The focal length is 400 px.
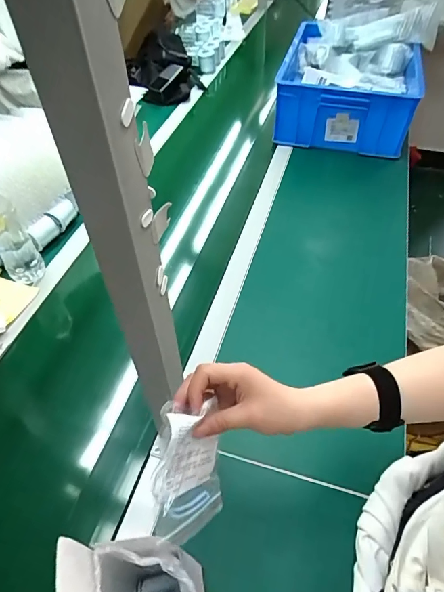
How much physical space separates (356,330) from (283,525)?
2.038 feet

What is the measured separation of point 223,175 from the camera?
4.090ft

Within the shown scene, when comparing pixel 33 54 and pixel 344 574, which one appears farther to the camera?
pixel 344 574

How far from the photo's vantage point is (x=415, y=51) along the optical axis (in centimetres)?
104.5

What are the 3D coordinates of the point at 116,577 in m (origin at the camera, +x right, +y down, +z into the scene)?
(-0.098, 0.262, 0.376)

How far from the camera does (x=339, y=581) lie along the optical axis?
494mm

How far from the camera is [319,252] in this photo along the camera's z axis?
3.205 ft

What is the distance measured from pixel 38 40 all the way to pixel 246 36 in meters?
1.67

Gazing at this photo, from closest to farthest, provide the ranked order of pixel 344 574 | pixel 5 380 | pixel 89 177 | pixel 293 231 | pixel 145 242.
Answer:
pixel 89 177 < pixel 145 242 < pixel 344 574 < pixel 5 380 < pixel 293 231

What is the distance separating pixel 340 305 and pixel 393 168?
37.4 cm

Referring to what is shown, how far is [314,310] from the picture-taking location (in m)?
1.02

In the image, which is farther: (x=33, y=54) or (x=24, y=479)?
(x=24, y=479)

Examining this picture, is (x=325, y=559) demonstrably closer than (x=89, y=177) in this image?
No

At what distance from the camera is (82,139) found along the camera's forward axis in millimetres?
240

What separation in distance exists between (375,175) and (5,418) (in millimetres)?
992

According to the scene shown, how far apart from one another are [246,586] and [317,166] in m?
0.94

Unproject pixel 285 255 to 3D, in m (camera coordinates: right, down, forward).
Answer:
(0.154, -0.097, 0.969)

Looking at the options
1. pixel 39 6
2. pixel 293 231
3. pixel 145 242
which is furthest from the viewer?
pixel 293 231

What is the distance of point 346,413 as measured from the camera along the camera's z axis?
0.38m

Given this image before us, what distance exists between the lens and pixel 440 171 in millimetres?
2038

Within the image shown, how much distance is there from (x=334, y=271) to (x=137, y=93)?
29.83 inches

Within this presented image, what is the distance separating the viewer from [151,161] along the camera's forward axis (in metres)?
0.30

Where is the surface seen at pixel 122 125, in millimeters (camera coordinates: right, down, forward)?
(-60, -102, 243)
